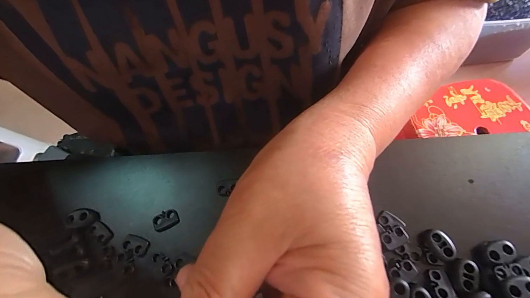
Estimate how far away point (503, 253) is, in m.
0.159
